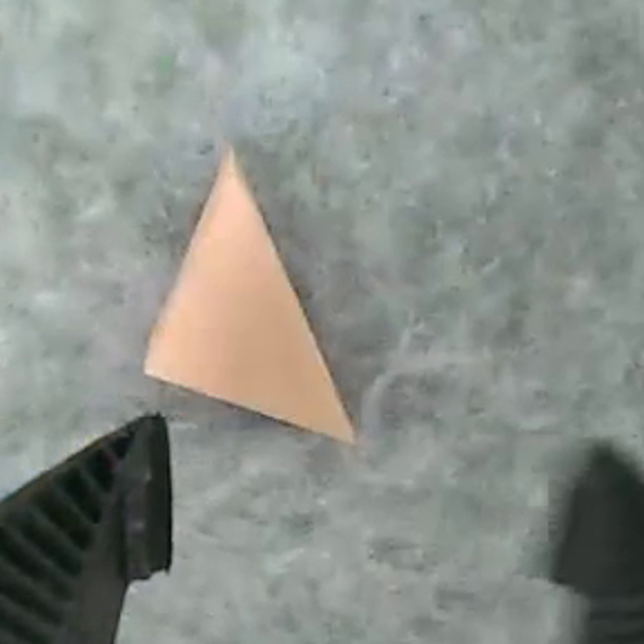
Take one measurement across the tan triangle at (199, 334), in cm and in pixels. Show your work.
Real span ≈ 2.5 cm
Edge pixels: (146, 358), (295, 294)
Apparent span = √((295 − 146)² + (358 − 294)²) = 162 px
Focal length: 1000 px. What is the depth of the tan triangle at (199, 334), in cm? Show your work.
Distance from the camera = focal length × real span / apparent span = 1000 × 2.5 / 162 = 15.4 cm
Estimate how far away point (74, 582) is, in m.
0.10
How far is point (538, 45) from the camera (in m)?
0.16
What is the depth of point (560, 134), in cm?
16.0
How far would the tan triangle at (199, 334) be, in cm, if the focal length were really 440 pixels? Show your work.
Distance from the camera = focal length × real span / apparent span = 440 × 2.5 / 162 = 6.8 cm
